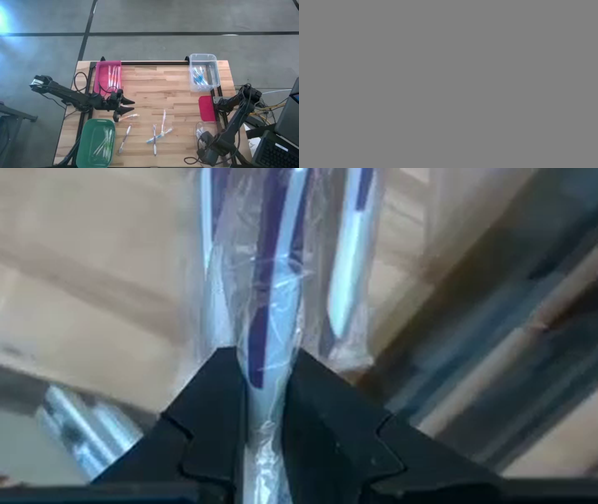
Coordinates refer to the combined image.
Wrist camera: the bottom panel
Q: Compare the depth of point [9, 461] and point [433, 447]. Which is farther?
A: Point [9, 461].
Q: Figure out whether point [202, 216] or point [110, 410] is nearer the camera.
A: Point [202, 216].
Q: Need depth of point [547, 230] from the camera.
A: ~7.4 inches.
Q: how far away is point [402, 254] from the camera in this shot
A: ~7.3 inches.
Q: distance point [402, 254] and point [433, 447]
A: ~4.9 inches.
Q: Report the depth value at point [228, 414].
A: ~3.0 inches.
